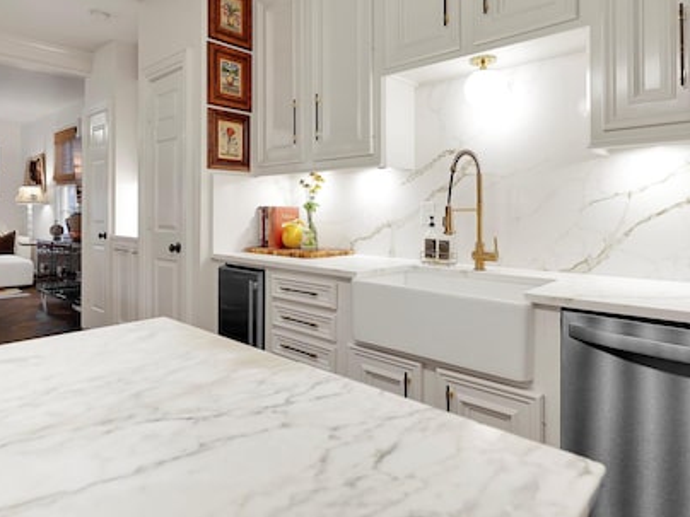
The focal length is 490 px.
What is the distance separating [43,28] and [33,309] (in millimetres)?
3282

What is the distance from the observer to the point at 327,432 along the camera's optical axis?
2.02 feet

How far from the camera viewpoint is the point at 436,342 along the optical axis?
182 centimetres

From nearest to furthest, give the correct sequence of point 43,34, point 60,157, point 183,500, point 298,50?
point 183,500
point 298,50
point 43,34
point 60,157

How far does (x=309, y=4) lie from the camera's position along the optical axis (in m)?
2.67

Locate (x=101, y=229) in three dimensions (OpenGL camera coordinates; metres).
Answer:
(-2.26, 0.28, -4.51)

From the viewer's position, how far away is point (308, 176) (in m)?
3.16

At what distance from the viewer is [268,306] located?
2.57m

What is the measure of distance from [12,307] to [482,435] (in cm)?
657

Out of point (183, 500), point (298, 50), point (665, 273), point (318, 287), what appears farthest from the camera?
point (298, 50)

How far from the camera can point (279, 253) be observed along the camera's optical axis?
9.20 ft

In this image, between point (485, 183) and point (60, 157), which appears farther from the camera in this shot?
point (60, 157)

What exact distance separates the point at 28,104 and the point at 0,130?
182 cm

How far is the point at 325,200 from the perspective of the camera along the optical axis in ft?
10.1

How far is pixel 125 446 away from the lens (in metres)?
0.57

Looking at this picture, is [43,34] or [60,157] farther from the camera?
[60,157]

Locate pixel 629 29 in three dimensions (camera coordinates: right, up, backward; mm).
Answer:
(963, 780, -1638)

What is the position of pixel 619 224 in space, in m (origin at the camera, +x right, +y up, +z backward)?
(1.09, 0.14, -1.98)

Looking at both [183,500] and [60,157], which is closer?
[183,500]

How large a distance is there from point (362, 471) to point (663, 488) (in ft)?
4.15

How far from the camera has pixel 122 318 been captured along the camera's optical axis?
4057 mm

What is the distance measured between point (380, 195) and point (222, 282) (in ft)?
3.38

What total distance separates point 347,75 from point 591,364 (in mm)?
1784
